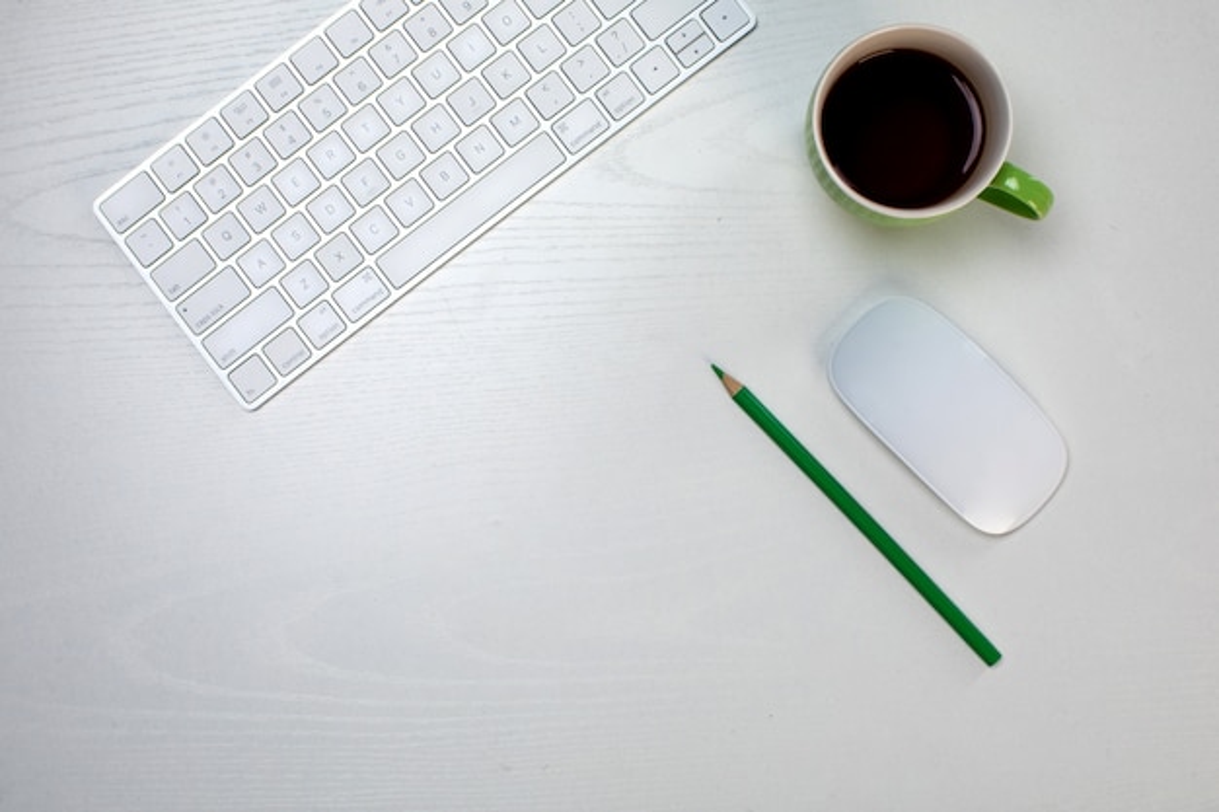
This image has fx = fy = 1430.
Is it more than 300 millimeters from the camera to pixel [6, 248]?
=> yep
In this picture, how far from the camera is the green pencil?
=> 609 millimeters
what depth is the cup rim at
=> 583 millimeters
Depth estimate for the green ceramic mug, please.
=> 596 millimeters
From this vantage point, how far off is the spacebar key at [472, 209]?
=> 611 millimeters
What's the distance from my viewpoint to the white wireless mouse?
=> 605 millimeters
Give me the range from the camera to pixel [620, 622].
=> 622 millimeters
